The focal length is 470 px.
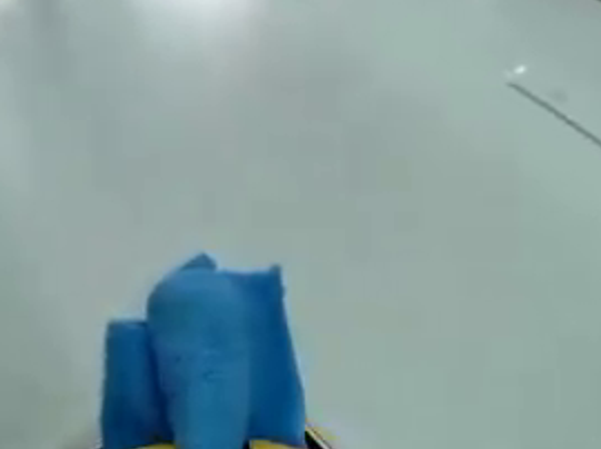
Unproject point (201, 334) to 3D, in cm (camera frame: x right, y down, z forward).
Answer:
(-2.5, 2.9, 11.9)

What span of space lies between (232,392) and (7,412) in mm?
83

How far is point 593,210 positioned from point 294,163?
6.99 inches

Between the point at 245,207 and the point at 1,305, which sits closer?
the point at 1,305

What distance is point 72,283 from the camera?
164 millimetres

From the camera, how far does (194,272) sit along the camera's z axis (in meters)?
0.134

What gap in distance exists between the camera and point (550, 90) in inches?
13.22

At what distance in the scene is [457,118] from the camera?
0.908 ft

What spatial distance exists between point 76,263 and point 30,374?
51mm

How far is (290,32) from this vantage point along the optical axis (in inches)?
13.31

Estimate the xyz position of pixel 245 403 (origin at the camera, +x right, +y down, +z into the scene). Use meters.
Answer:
(-0.012, 0.045, 0.111)

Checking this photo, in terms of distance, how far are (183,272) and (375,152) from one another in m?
0.140

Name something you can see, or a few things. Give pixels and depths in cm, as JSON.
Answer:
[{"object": "blue cloth", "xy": [203, 352], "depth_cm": 11.5}, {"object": "big white table", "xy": [341, 136], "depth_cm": 24.8}]

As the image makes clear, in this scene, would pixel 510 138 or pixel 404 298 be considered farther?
pixel 510 138

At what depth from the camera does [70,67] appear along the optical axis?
0.279m

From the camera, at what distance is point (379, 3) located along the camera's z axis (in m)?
0.411

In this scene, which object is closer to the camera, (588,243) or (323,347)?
(323,347)

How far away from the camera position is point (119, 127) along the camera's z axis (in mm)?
234
